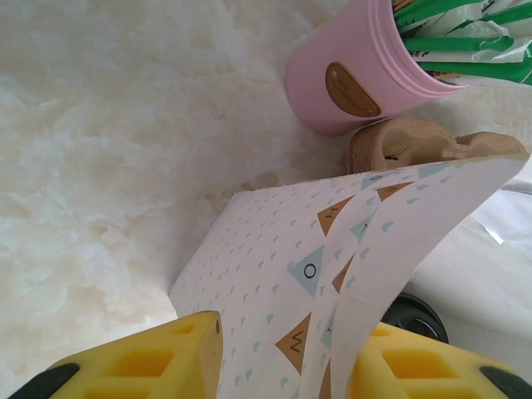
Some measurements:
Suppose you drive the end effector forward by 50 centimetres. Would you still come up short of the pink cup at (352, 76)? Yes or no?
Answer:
No.
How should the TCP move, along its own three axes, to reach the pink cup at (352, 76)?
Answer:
The gripper should go 0.056 metres to the right, 0.038 metres up and 0.217 metres forward.
